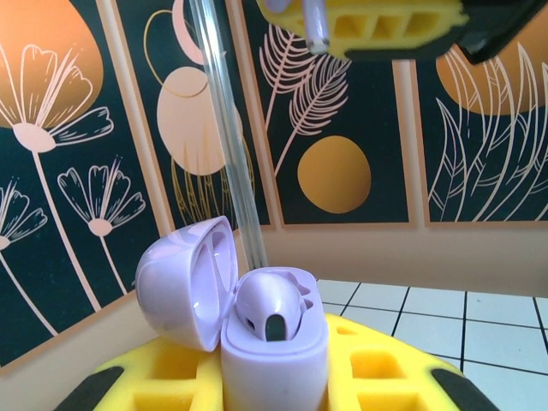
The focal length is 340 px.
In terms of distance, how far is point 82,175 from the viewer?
1.853 ft

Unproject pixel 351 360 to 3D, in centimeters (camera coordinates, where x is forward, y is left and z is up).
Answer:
(7.2, -1.7, -3.3)

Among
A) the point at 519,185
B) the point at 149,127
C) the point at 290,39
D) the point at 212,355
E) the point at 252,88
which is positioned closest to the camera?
the point at 212,355

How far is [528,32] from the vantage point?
0.534m

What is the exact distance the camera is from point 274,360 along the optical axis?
6.0 centimetres

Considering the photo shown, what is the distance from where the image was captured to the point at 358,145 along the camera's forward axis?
729 millimetres

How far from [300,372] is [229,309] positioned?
0.076 ft

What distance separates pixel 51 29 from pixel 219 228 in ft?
2.057

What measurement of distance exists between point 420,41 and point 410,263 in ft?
2.266

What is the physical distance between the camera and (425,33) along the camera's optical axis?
11.4 cm

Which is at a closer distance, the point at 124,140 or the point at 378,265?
the point at 124,140

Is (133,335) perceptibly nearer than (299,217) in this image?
Yes

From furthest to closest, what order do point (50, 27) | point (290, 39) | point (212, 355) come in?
point (290, 39)
point (50, 27)
point (212, 355)

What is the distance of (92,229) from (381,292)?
0.552 metres

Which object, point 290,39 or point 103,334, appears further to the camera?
point 290,39

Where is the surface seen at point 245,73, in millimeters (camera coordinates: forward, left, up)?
(811, 65, 322)

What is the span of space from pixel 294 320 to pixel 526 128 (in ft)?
2.229

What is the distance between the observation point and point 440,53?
123 mm

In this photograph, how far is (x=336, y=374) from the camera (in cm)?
6.5

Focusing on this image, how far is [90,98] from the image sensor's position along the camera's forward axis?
0.581m

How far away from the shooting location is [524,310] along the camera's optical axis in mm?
541

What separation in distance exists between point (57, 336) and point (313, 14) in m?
0.603

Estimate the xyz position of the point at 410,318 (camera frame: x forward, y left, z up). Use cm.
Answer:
(57.7, -23.7, -19.0)
